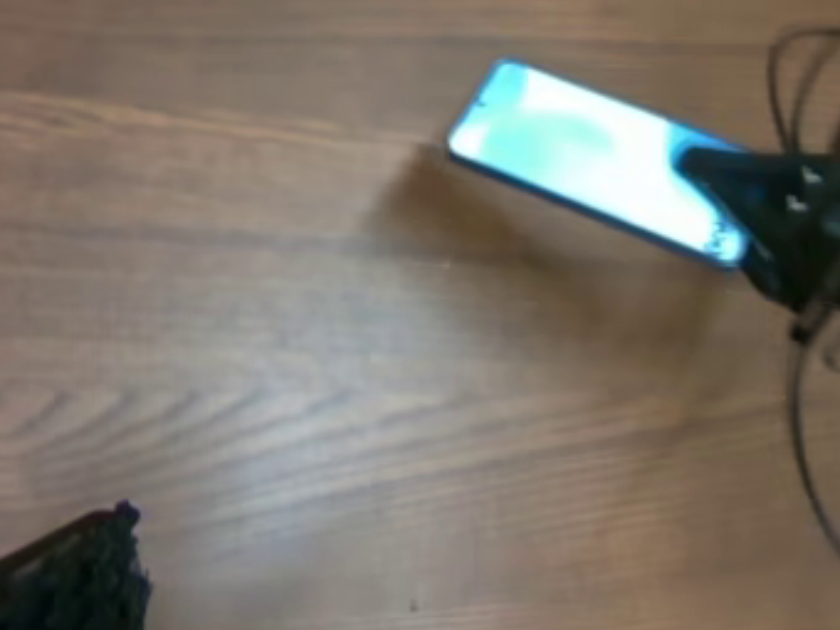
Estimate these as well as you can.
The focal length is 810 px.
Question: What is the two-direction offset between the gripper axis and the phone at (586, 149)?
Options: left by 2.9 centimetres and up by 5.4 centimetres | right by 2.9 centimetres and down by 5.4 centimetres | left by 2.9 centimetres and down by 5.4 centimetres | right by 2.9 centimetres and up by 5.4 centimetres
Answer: right by 2.9 centimetres and down by 5.4 centimetres

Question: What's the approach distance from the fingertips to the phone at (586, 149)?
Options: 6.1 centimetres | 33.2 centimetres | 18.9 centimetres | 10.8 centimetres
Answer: 33.2 centimetres

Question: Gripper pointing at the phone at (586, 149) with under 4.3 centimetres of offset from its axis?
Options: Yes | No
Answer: No

